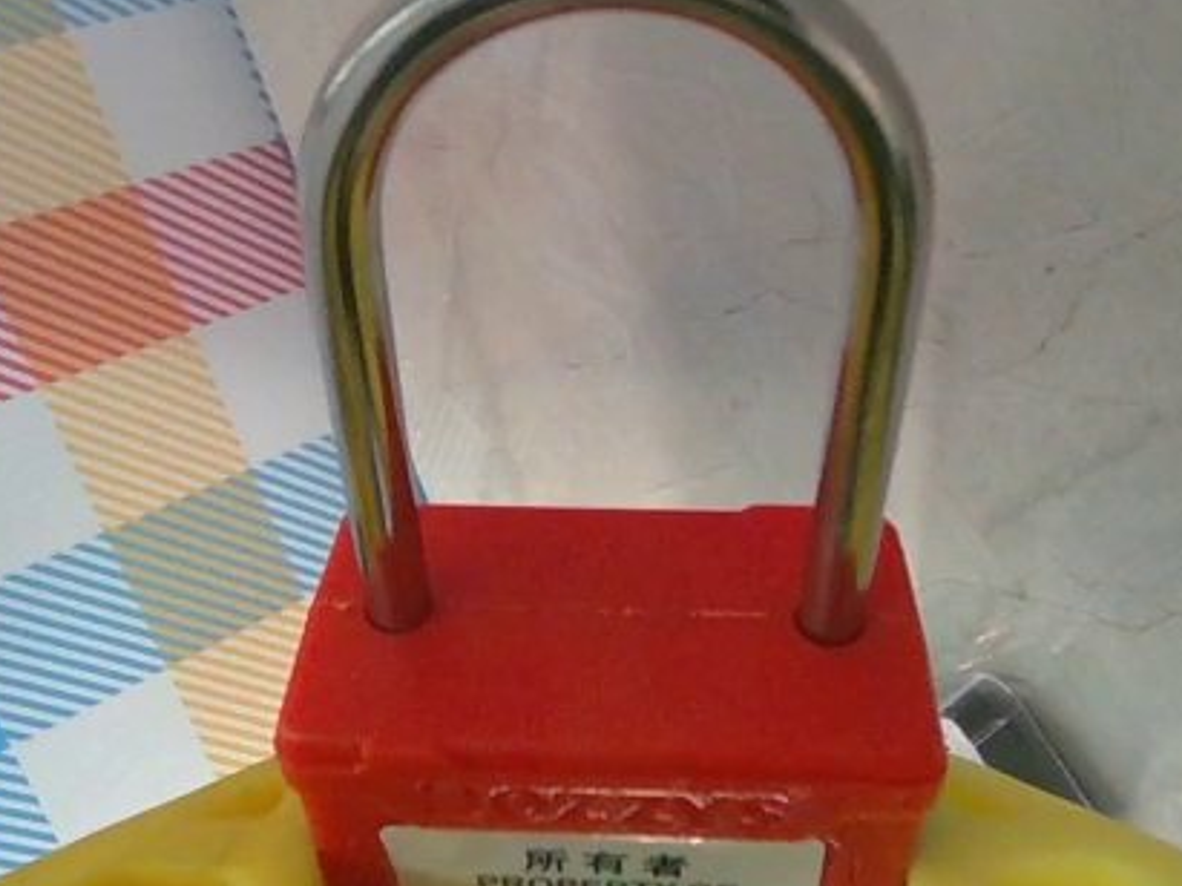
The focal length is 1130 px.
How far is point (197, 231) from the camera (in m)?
0.648
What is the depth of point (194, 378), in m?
0.649
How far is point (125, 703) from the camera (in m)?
0.635
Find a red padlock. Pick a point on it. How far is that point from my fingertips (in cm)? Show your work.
Where the fingertips would meet: at (608, 812), depth ~ 9.3 cm
Red padlock: at (614, 757), depth ~ 6.7 cm
Forward = object depth - fingertip depth = 6.7 - 9.3 = -2.6 cm
Right of the fingertips ~ 0.0 cm
Down from the fingertips ~ -1.3 cm
Straight-line distance = sqrt(forward**2 + right**2 + down**2) = sqrt((-2.6)**2 + 0.0**2 + (-1.3)**2) = 2.9 cm
